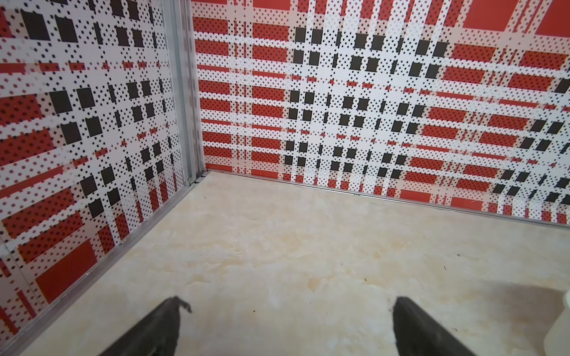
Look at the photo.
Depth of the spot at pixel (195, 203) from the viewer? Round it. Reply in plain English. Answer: The scene depth at the spot at pixel (195, 203) is 0.41 m.
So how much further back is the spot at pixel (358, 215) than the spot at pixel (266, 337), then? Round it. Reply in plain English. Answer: The spot at pixel (358, 215) is farther from the camera than the spot at pixel (266, 337) by 0.20 m.
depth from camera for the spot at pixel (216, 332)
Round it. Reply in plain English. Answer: The spot at pixel (216, 332) appears at a camera distance of 0.22 m.
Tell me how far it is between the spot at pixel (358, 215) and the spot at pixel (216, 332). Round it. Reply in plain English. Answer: distance from the spot at pixel (358, 215) to the spot at pixel (216, 332) is roughly 0.29 m
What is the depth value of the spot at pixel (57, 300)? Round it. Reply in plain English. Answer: The spot at pixel (57, 300) appears at a camera distance of 0.29 m.
